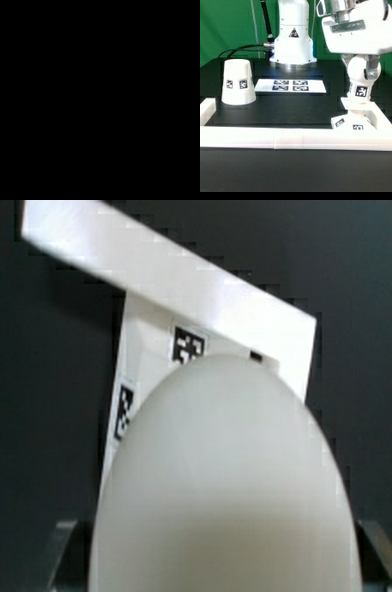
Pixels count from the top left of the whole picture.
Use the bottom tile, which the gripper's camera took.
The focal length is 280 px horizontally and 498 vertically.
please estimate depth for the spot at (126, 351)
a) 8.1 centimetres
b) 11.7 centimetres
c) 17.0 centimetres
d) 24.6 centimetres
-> c
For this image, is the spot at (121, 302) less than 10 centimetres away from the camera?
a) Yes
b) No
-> b
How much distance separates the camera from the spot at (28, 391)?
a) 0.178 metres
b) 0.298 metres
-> a
